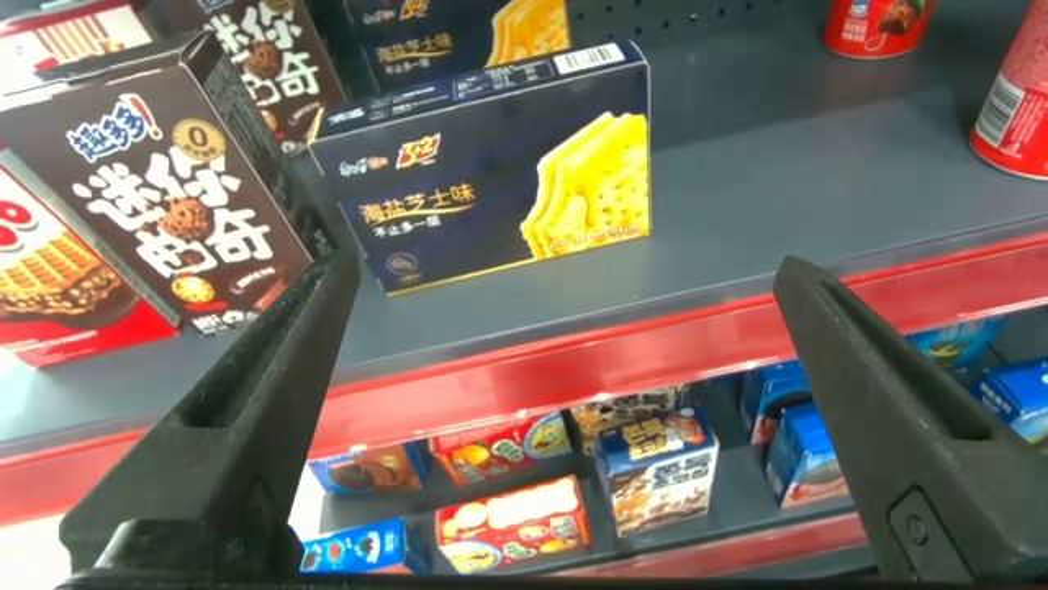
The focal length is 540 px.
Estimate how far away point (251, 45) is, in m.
0.388
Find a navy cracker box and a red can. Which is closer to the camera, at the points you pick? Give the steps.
Navy cracker box: at (482, 164), depth ≈ 26.7 cm
Red can: at (875, 27), depth ≈ 38.2 cm
Compare the depths: 26.7 < 38.2
Closer: navy cracker box
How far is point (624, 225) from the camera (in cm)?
30.7
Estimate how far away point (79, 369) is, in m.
0.329
